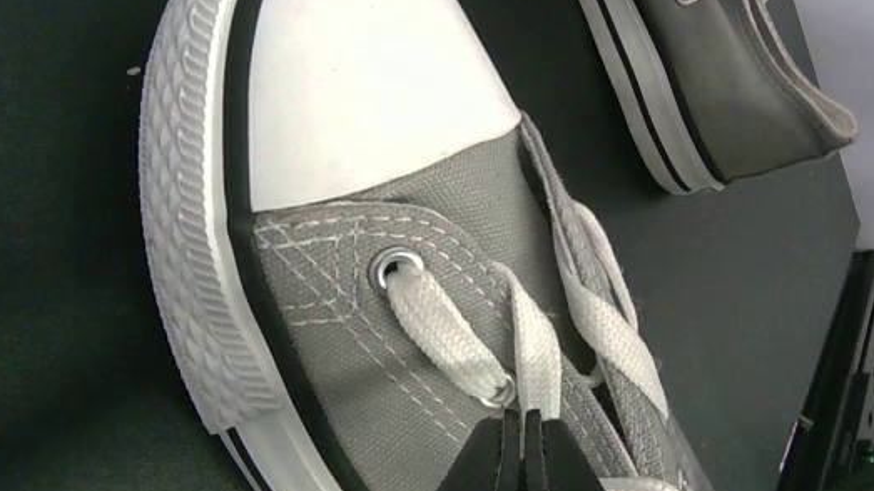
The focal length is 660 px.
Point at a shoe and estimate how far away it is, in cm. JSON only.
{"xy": [383, 273], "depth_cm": 11.5}
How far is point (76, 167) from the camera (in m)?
0.114
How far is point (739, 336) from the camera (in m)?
0.334
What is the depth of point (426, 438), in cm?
12.4
